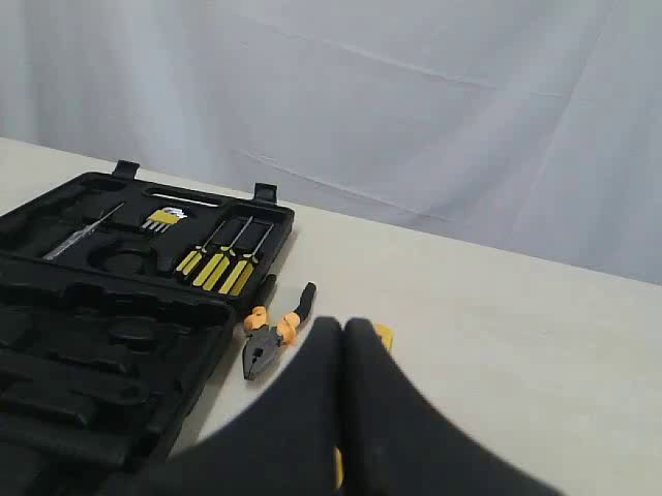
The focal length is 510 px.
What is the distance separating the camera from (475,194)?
1010mm

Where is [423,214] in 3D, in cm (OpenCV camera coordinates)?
(19.3, -2.8, 105.2)

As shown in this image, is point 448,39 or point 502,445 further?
point 448,39

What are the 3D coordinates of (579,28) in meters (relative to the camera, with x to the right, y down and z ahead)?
(0.408, -0.326, 0.841)

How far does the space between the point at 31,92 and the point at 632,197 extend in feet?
3.84

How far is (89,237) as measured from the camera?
0.52m

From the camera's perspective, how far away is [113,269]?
492mm

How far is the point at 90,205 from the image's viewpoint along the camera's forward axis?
0.59m

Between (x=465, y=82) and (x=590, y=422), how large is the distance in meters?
0.67

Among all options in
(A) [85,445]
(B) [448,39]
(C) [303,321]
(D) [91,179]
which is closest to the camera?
(A) [85,445]

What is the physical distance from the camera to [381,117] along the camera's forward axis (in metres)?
0.98

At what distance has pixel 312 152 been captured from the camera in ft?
3.42

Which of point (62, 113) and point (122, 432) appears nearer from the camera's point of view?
point (122, 432)

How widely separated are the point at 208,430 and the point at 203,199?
13.60 inches

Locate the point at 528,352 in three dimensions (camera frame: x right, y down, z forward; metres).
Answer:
(0.183, 0.115, 0.474)

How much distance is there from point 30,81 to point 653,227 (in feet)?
4.03

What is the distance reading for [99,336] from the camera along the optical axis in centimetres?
40.9

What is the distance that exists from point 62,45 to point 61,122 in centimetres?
15.7

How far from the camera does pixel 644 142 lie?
89.0 cm

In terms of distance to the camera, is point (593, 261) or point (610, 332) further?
point (593, 261)

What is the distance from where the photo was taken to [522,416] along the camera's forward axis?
1.312ft

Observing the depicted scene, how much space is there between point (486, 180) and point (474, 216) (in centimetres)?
8.0

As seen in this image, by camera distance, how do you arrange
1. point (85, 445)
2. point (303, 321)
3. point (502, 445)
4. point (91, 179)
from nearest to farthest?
point (85, 445) → point (502, 445) → point (303, 321) → point (91, 179)
